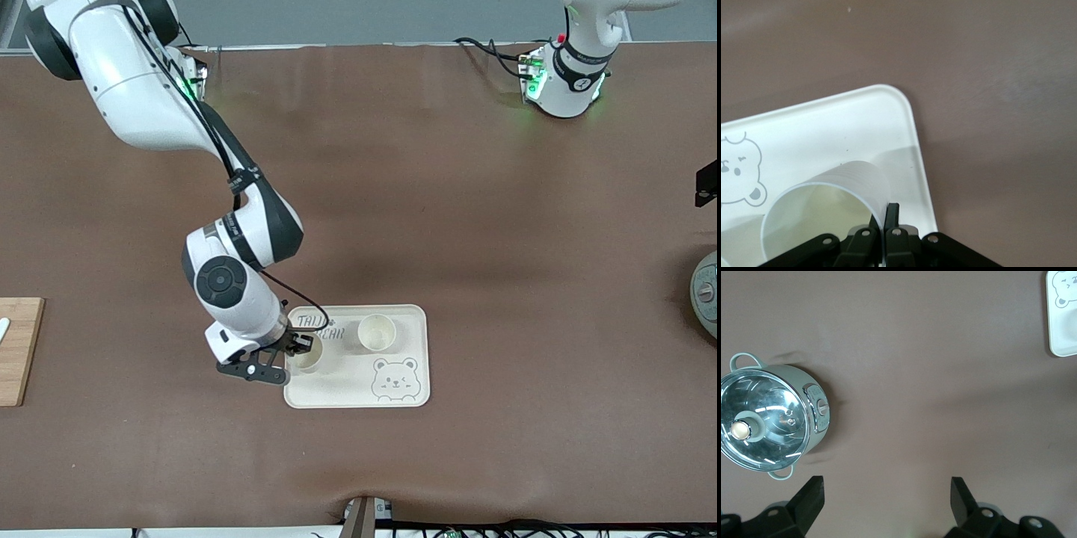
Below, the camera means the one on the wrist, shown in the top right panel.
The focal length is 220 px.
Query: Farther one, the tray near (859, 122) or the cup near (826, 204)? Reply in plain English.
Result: The tray, it's more distant.
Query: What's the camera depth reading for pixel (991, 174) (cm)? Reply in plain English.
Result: I'd estimate 23.0 centimeters.
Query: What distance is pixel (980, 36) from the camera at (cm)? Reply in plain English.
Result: 22.3 centimeters, roughly.
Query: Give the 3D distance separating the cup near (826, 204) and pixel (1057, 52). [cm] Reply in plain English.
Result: Just about 26.2 centimeters.
